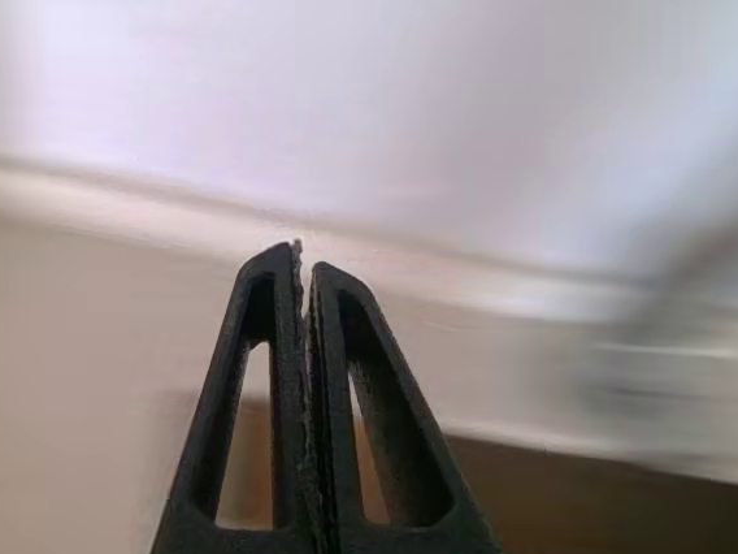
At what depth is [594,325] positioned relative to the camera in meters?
0.584

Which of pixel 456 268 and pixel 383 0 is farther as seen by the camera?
pixel 456 268

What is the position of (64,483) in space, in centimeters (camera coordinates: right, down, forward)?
(-15.7, 10.7, 41.4)

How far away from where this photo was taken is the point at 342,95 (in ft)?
1.443

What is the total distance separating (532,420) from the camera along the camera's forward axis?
0.548 metres

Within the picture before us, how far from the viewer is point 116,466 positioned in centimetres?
43.1

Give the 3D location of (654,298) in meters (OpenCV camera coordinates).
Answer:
(0.168, 0.014, 0.545)

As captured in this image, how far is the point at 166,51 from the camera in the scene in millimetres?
412

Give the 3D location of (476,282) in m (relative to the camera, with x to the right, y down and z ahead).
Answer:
(0.067, 0.004, 0.566)

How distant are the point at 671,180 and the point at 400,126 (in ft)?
0.504

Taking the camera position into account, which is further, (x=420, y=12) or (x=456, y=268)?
(x=456, y=268)

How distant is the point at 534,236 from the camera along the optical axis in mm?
537

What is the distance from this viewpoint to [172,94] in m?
0.435

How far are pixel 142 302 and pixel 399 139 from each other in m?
0.175

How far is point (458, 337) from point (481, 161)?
129 mm

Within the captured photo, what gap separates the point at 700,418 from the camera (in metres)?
0.602

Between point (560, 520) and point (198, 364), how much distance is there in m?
0.304

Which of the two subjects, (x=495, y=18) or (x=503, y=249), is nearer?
(x=495, y=18)

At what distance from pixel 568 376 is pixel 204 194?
0.264 meters

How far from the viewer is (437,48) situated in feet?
1.372

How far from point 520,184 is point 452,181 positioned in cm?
3.8
